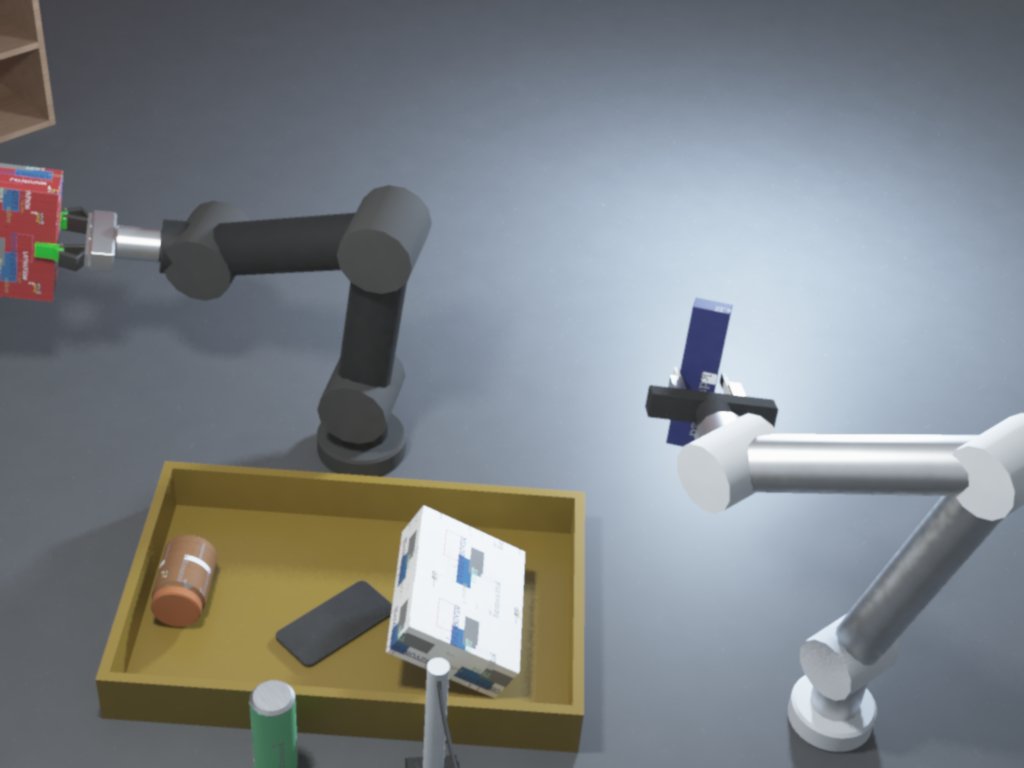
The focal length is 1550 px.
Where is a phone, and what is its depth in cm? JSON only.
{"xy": [334, 623], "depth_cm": 207.6}
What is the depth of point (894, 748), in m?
1.99
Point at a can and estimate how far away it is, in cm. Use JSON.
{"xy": [273, 725], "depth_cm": 181.5}
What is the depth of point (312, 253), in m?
2.14
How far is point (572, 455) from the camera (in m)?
2.38
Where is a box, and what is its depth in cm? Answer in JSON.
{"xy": [701, 358], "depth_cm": 194.3}
